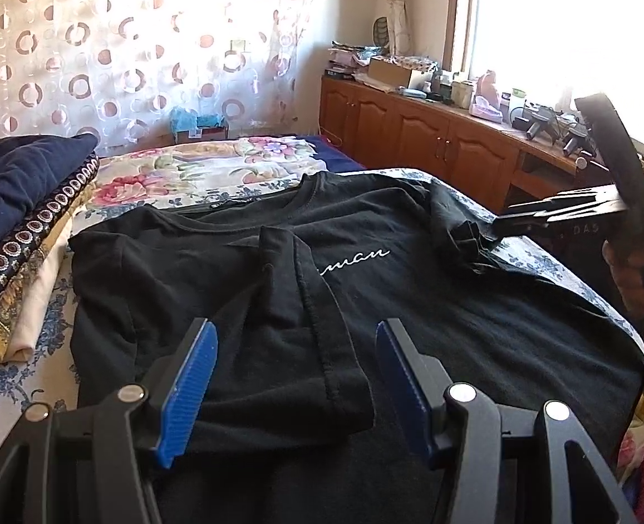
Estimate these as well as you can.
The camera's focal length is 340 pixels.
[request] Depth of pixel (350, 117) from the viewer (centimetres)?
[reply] approx. 200.5 centimetres
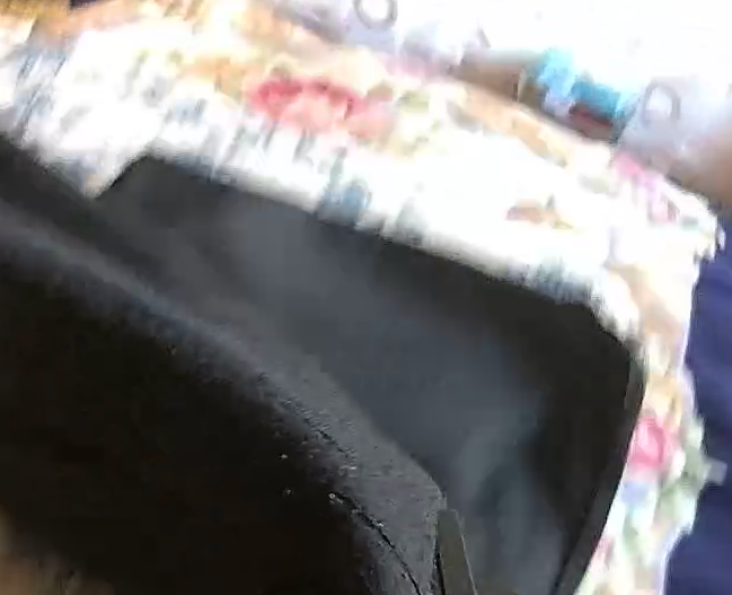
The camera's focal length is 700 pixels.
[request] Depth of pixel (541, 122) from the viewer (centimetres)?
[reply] approx. 139.3 centimetres
